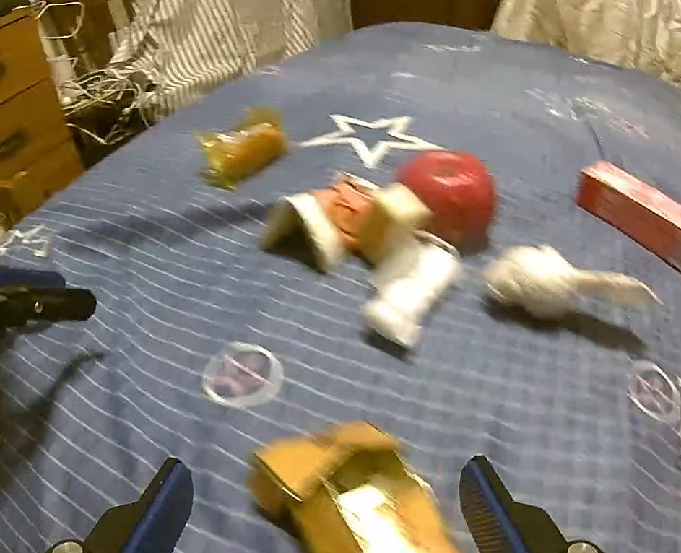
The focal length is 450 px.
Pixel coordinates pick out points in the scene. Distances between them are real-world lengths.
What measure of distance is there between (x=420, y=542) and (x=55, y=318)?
0.216 meters

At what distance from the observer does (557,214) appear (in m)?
0.346

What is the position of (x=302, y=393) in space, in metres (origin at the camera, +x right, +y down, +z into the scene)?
(-0.019, 0.057, 0.213)

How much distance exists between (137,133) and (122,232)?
0.952 metres

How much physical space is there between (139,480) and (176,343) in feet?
0.286

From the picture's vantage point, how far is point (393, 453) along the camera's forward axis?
16.9cm

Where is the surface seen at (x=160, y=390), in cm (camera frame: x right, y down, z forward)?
(-9.7, 5.9, 21.8)

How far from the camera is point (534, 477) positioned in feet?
0.568

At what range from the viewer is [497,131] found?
1.600 feet

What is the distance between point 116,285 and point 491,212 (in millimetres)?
271

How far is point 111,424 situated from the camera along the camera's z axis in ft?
0.667

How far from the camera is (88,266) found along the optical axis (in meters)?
0.311

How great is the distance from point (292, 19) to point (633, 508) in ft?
6.011

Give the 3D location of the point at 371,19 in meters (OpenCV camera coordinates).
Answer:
(0.195, -1.565, 2.360)

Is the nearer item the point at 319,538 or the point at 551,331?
the point at 319,538

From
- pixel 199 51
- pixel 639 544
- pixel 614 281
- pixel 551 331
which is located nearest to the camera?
pixel 639 544

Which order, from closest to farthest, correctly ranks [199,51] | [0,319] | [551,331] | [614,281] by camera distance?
1. [0,319]
2. [614,281]
3. [551,331]
4. [199,51]

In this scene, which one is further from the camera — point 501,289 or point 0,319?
point 501,289

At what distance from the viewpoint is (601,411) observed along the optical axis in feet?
0.644

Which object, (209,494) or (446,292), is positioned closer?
(209,494)

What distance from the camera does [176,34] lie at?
120.0 centimetres

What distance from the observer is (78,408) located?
213 mm

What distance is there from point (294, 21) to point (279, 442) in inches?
69.51
